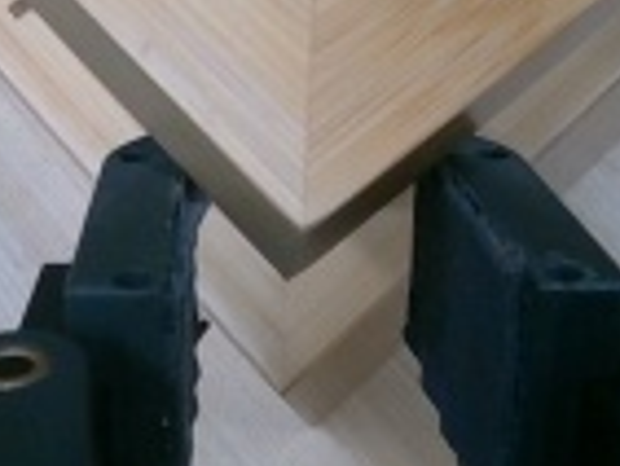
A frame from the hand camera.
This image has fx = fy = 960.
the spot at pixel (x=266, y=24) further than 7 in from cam no
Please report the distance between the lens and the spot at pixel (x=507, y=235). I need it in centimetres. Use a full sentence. Measured from the camera, the spot at pixel (x=507, y=235) is 8.1 cm away.
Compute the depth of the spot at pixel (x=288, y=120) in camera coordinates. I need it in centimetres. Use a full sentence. From where the picture was taken, the spot at pixel (x=288, y=120) is about 8.7 cm away.
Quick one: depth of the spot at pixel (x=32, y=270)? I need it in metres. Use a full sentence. The range from the camera to the spot at pixel (x=32, y=270) is 0.225 m.
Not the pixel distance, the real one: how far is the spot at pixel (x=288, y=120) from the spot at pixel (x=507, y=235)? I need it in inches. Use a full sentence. The real-world distance between the spot at pixel (x=288, y=120) and the spot at pixel (x=507, y=235) is approximately 0.9 in.
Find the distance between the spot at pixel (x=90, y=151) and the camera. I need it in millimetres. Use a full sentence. The camera sees the spot at pixel (x=90, y=151) at a depth of 150 mm.
